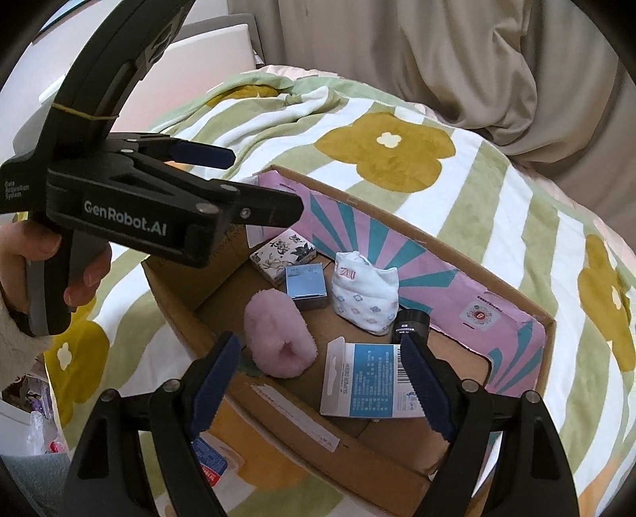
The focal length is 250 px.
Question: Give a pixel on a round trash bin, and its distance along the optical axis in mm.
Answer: I'd need a view that shows the round trash bin, and this one doesn't.

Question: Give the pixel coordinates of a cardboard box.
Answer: (513, 306)

